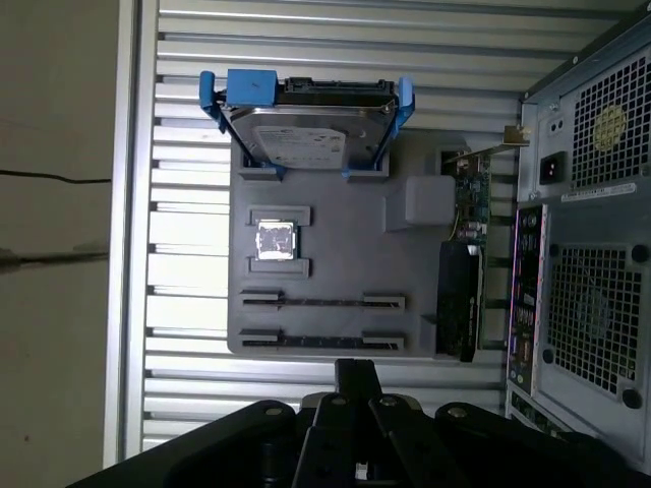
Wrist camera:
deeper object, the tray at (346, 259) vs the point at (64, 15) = point at (64, 15)
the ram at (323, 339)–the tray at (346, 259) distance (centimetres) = 7.6
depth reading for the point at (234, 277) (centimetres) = 36.9
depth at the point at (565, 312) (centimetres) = 28.9
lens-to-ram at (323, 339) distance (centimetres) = 36.9
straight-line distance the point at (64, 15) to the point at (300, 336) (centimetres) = 130.5
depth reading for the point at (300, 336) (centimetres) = 37.0
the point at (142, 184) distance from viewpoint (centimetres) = 37.3
